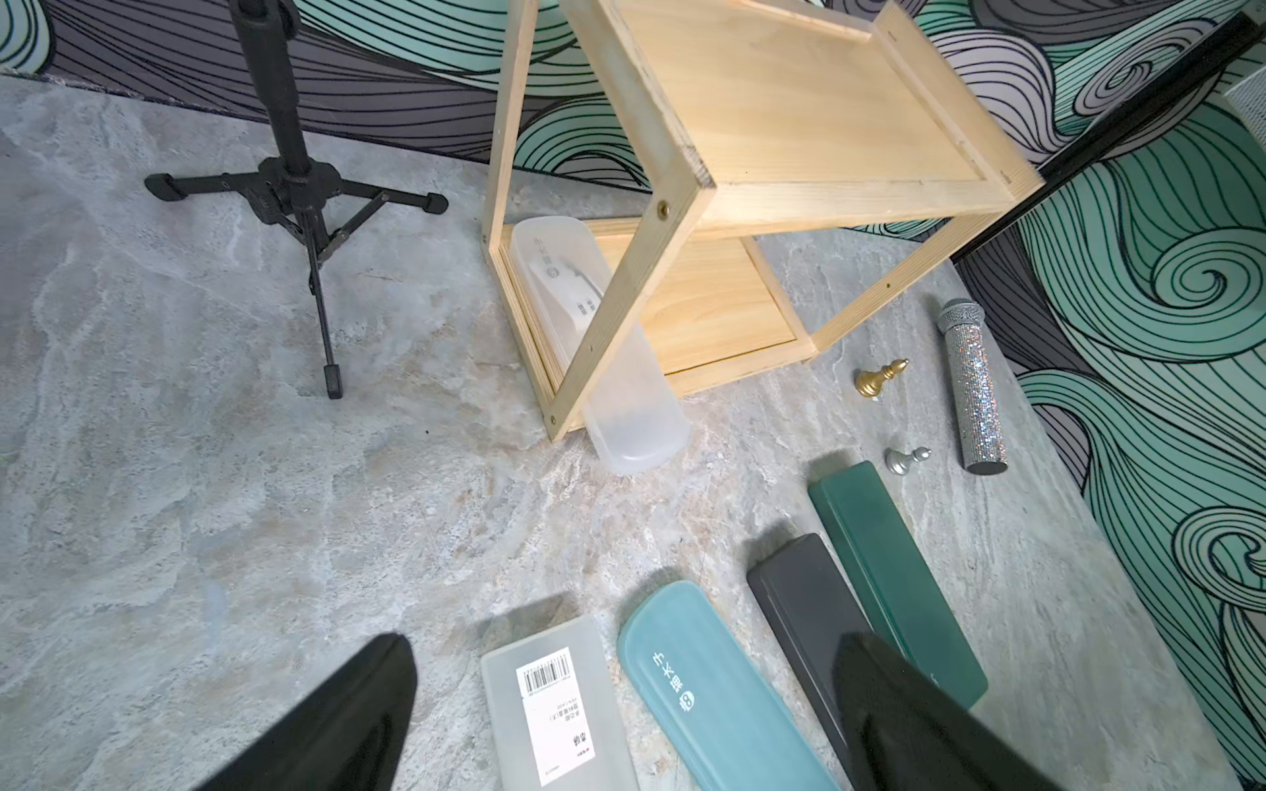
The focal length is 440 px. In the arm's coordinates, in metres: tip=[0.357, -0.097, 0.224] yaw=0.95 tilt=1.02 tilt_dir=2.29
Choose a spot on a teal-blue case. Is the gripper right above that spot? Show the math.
Teal-blue case: at (723, 715)
Where the gripper would land: (508, 663)
Gap right in the image ≈ 0.142 m
Gap up in the image ≈ -0.028 m
Image right, in the arm's axes = (cos(yaw), sin(yaw)) = (cos(0.95), sin(0.95)) = (0.582, 0.813)
Image up, in the arm's axes = (-sin(yaw), cos(yaw)) = (-0.813, 0.582)
Move = gap right * image right + gap up * image up = 0.142 * (0.582, 0.813) + (-0.028) * (-0.813, 0.582) = (0.105, 0.099) m
Goal = tip + move = (0.357, -0.097) + (0.105, 0.099) = (0.462, 0.002) m
Length of the move = sqrt(0.105^2 + 0.099^2) = 0.144 m
Lined up (within 0.02 m)? 0.144 >= 0.02, so no
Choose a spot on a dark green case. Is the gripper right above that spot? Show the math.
Dark green case: at (899, 594)
Where the gripper would land: (508, 663)
Gap right in the image ≈ 0.318 m
Gap up in the image ≈ 0.048 m
Image right, in the arm's axes = (cos(yaw), sin(yaw)) = (cos(0.95), sin(0.95)) = (0.582, 0.813)
Image up, in the arm's axes = (-sin(yaw), cos(yaw)) = (-0.813, 0.582)
Move = gap right * image right + gap up * image up = 0.318 * (0.582, 0.813) + 0.048 * (-0.813, 0.582) = (0.146, 0.286) m
Goal = tip + move = (0.357, -0.097) + (0.146, 0.286) = (0.503, 0.189) m
Length of the move = sqrt(0.146^2 + 0.286^2) = 0.321 m
Lined up (within 0.02 m)? 0.321 >= 0.02, so no
